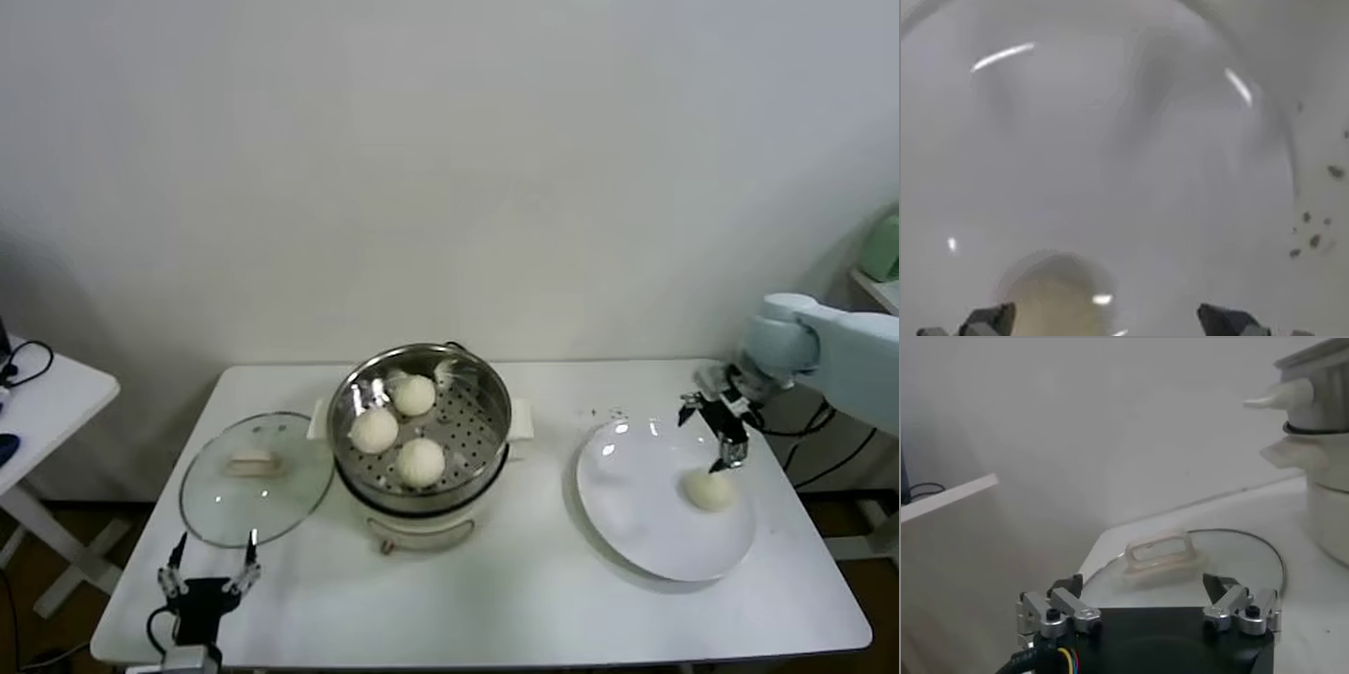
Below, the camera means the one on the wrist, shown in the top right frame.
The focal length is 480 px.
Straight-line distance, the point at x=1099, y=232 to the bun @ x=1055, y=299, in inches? 2.3
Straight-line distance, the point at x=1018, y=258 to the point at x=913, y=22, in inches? 7.0
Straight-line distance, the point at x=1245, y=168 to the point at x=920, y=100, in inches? 9.2
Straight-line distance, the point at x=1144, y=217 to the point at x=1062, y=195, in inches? 2.5
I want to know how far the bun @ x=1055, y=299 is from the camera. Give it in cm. 34.4
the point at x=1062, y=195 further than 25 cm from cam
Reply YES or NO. YES
